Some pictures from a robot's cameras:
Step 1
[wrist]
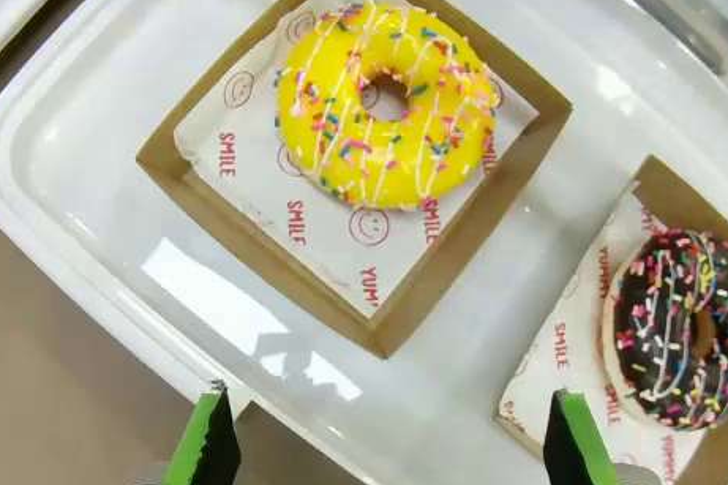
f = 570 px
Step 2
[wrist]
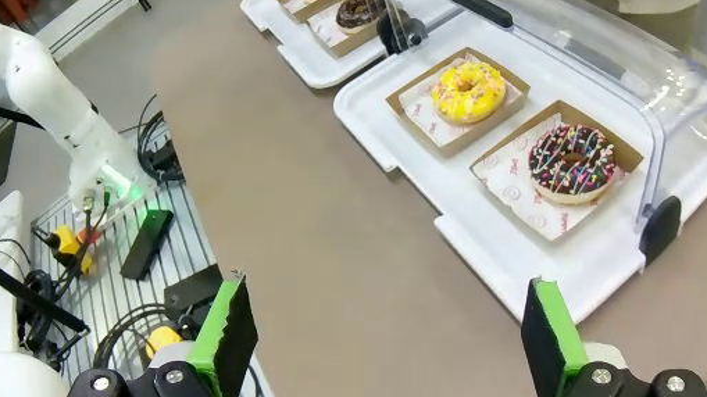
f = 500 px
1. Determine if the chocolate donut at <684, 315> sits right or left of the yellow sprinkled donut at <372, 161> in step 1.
right
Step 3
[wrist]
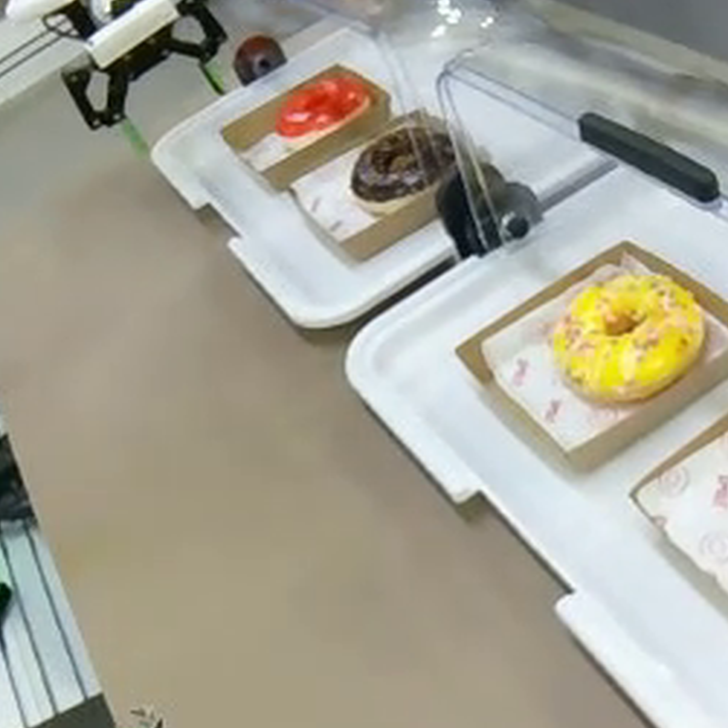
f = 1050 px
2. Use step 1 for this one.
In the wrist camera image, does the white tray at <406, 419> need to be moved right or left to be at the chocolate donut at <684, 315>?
right
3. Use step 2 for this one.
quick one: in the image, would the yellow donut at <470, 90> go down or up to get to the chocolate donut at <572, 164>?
down
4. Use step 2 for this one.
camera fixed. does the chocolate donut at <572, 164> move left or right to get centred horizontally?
left
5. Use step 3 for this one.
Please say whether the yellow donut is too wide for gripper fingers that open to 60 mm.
yep
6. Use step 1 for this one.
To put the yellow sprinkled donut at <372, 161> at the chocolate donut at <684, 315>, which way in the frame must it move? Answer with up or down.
down
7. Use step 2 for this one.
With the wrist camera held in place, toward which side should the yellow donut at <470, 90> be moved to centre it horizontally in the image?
left
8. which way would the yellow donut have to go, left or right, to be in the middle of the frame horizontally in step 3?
left
